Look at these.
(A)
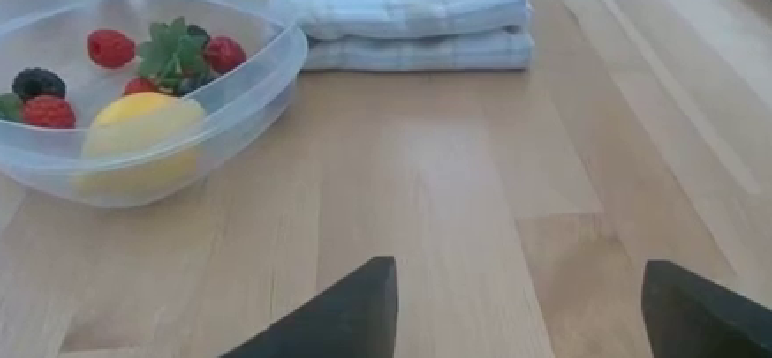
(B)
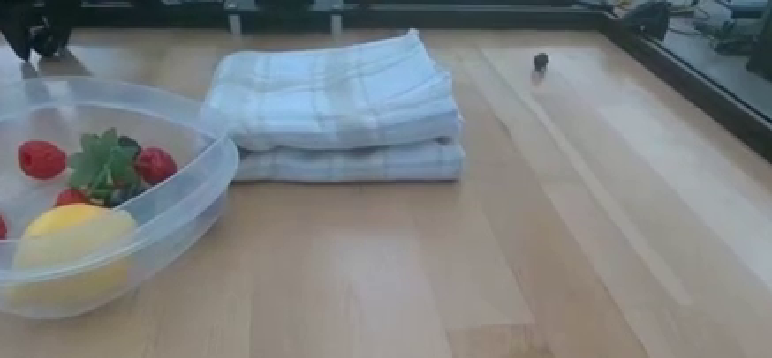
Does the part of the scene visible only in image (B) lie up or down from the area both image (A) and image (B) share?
up
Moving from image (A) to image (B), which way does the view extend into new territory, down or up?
up
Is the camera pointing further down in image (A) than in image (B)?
yes
